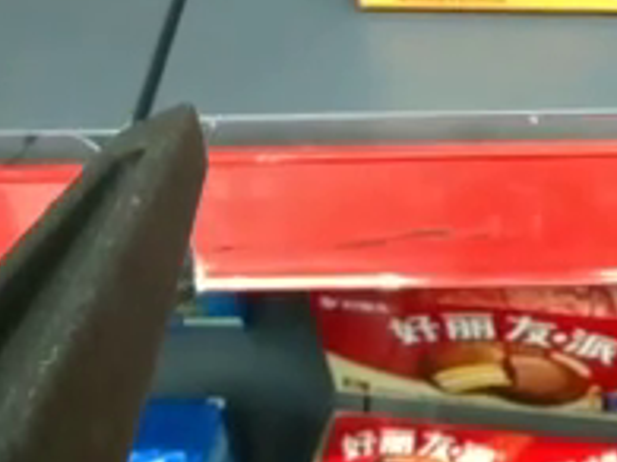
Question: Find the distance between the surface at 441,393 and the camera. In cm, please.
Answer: 66.3

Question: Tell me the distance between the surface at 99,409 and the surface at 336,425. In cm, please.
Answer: 46.6

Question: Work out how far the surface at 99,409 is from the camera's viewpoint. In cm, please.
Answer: 9.7

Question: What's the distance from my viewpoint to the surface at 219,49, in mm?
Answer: 312

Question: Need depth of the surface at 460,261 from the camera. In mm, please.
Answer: 282

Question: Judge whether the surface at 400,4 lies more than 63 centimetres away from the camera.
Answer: no

